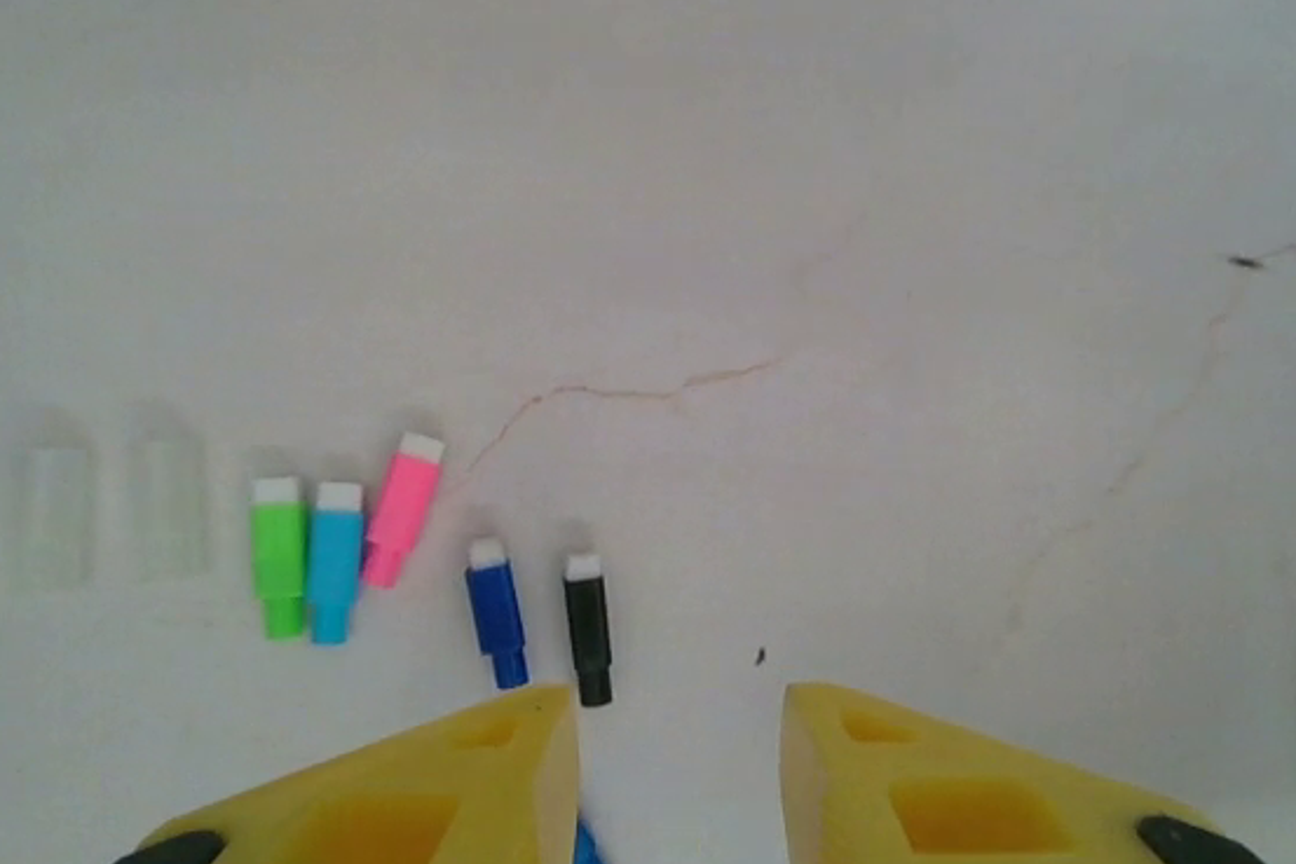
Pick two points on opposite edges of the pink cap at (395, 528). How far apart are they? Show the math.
Actual span ≈ 4.2 cm
Edge pixels: (377, 587), (425, 435)
Span in pixels = sqrt((425 - 377)^2 + (587 - 435)^2) = 159 px
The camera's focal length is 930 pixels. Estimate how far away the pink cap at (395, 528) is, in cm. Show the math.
Distance = focal length * actual span / span in pixels = 930 * 4.2 / 159 = 24.6 cm
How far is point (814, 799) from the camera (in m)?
0.08
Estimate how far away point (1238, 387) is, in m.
0.30
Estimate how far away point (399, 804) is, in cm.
7.1
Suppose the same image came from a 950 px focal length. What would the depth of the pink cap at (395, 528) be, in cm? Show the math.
Distance = focal length * actual span / span in pixels = 950 * 4.2 / 159 = 25.1 cm
